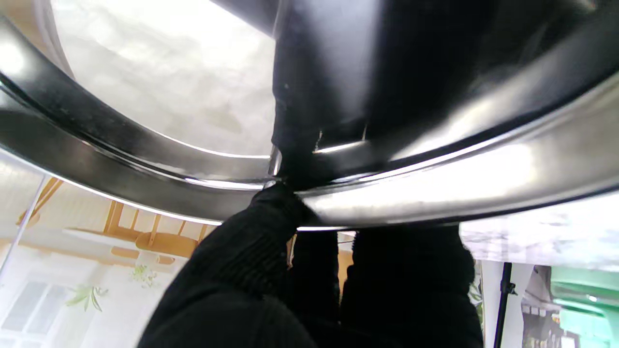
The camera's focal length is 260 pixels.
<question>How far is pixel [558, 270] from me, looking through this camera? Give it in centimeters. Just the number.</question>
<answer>31.9</answer>
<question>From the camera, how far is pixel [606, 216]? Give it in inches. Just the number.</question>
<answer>5.3</answer>
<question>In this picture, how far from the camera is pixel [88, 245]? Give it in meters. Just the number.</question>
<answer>0.631</answer>
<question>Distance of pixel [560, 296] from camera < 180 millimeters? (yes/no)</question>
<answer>No.</answer>
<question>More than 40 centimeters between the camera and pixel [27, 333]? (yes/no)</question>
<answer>Yes.</answer>
